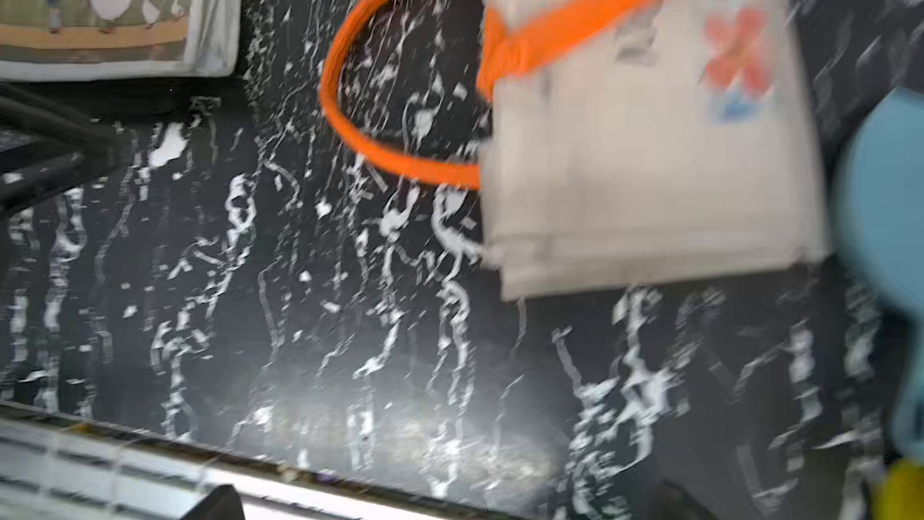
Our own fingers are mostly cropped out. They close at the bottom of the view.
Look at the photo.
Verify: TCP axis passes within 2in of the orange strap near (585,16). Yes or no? No
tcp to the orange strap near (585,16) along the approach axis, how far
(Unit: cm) 17.7cm
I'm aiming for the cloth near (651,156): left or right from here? Right
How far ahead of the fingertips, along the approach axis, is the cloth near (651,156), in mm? 160mm
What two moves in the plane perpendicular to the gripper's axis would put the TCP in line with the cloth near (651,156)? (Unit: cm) Right by 10.5cm, then up by 3.8cm
